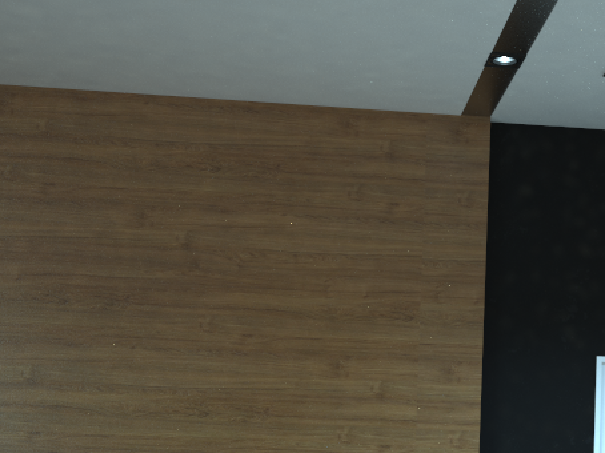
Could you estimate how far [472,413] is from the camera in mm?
7544

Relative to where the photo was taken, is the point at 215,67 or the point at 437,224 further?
the point at 437,224

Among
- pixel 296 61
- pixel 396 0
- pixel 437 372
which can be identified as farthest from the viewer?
pixel 437 372

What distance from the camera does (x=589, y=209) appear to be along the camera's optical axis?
791 cm

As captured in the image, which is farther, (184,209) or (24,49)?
(184,209)

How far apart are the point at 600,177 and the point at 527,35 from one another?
1.85 meters

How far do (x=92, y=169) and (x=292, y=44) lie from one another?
1.76 meters

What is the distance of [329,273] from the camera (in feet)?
25.3

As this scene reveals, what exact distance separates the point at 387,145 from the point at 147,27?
189cm

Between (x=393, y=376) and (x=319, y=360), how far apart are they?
494mm

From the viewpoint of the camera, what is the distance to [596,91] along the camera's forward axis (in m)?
7.25

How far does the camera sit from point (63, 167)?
25.7 feet

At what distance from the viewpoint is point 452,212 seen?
780 centimetres

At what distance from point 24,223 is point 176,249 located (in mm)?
966

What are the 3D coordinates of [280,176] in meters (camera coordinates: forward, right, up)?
(7.83, -0.14, 0.32)

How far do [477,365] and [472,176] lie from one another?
4.12ft

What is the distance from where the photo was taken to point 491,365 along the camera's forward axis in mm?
7702

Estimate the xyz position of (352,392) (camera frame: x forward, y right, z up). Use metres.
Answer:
(7.56, 0.32, -1.07)

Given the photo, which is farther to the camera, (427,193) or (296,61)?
(427,193)

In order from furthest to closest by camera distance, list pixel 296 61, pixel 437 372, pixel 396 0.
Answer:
1. pixel 437 372
2. pixel 296 61
3. pixel 396 0

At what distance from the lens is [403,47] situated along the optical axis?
266 inches

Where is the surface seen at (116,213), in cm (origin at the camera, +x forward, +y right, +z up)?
(778, -118, 7)

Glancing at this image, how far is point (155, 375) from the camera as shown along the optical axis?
7.58 meters
